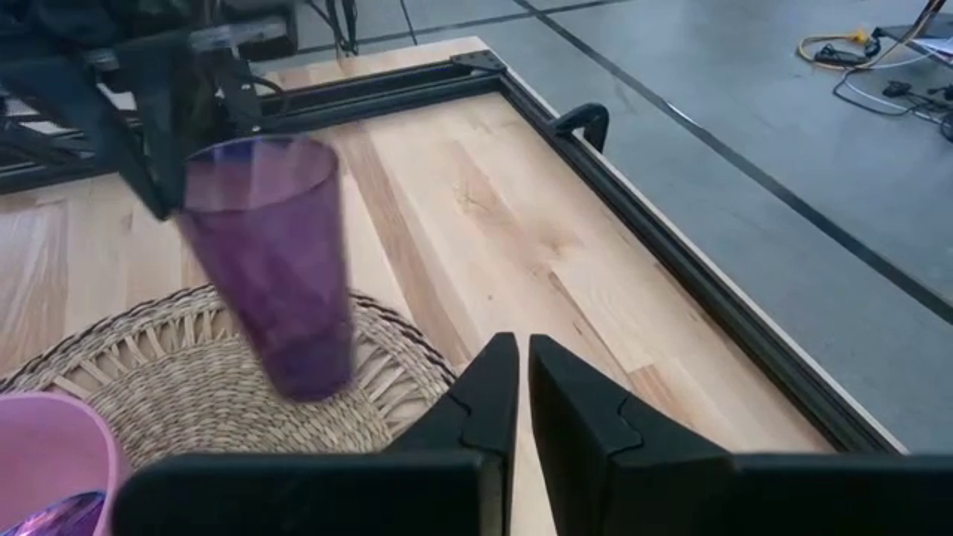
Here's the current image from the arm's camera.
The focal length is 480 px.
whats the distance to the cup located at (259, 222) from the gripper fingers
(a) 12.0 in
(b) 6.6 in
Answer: (b) 6.6 in
